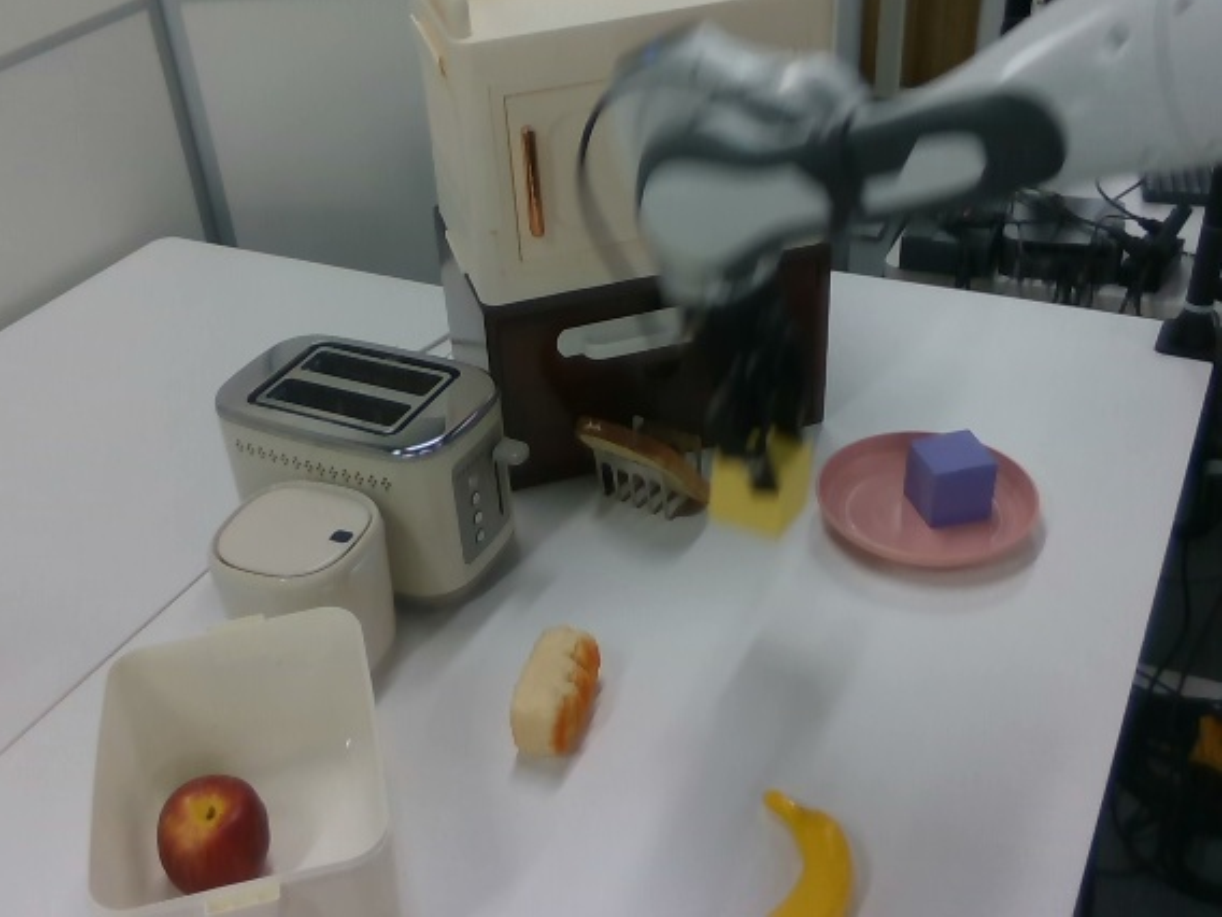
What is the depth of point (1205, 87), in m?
0.613
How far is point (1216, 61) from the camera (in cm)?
60.5
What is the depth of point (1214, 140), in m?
0.631
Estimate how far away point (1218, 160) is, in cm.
64.9
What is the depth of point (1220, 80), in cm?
60.7
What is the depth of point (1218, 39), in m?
0.602
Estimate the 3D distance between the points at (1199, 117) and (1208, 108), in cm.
0.6
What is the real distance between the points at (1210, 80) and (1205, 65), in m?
0.007
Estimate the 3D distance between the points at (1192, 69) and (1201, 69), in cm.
0.4
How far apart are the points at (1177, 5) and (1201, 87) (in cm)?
4.0
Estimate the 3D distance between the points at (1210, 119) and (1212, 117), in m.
0.002
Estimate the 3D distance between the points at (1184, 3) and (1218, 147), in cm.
7.2
